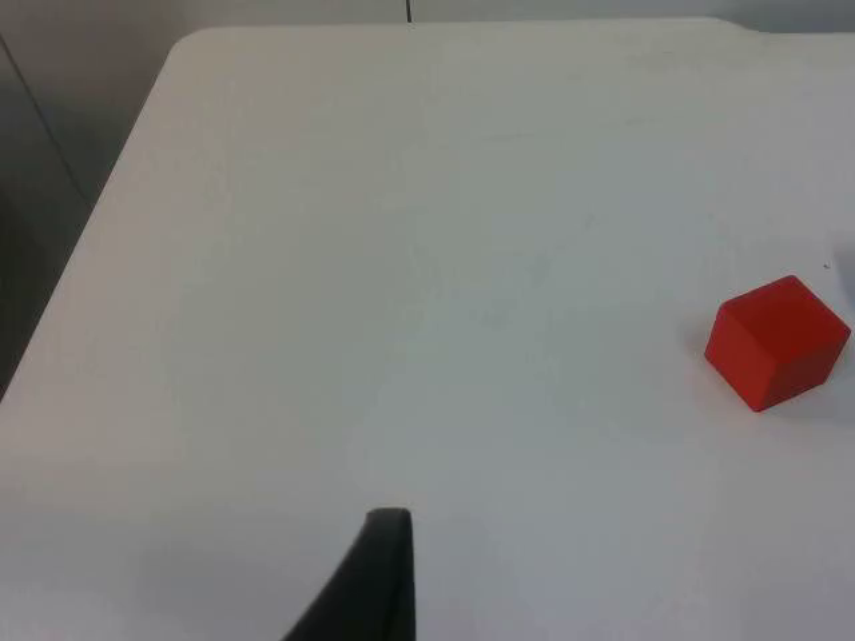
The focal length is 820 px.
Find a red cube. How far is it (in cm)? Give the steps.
Position in the image: (776, 342)
Edge pixels: (728, 382), (821, 300)
Size in the image = sqrt((821 - 728)^2 + (382 - 300)^2) = 124 px
Physical size ≈ 6.6 cm
Depth = focal length * physical size / size in the image = 820 * 6.6 / 124 = 43.6 cm
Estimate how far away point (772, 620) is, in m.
0.392
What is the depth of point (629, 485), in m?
0.442
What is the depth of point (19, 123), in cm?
86.3
